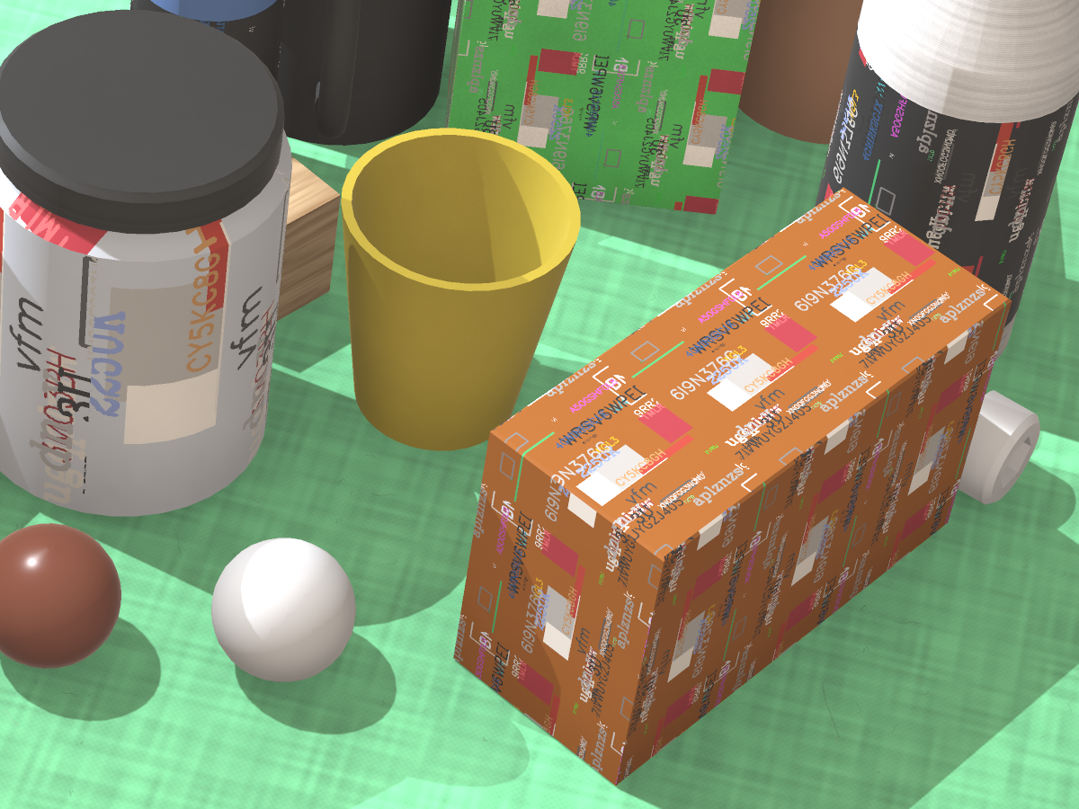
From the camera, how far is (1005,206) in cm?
112.8

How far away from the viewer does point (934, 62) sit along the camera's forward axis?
1090 millimetres

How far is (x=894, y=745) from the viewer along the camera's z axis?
3.516ft

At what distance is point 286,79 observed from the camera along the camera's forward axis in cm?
120.6

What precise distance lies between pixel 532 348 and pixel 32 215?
167 mm

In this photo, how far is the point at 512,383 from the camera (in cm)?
112.0

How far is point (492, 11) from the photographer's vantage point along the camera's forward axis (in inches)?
45.83

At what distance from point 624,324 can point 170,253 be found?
0.203 meters

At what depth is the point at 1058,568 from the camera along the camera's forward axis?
1128 mm

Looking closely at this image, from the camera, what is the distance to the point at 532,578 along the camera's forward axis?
102.8 cm

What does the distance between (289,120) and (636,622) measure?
0.279 m

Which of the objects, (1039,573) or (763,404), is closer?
(763,404)

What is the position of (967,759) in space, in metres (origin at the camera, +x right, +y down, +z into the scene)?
(0.120, 0.100, 1.071)

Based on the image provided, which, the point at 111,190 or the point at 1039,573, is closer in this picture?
the point at 111,190

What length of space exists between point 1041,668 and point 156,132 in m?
0.298

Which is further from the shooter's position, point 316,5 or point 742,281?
point 316,5

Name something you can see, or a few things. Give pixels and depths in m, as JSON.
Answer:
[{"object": "cup", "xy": [451, 230], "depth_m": 1.137}, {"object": "jar", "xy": [137, 260], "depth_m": 1.019}]

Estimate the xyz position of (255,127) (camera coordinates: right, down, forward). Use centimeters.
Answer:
(-7.7, -7.5, 103.2)
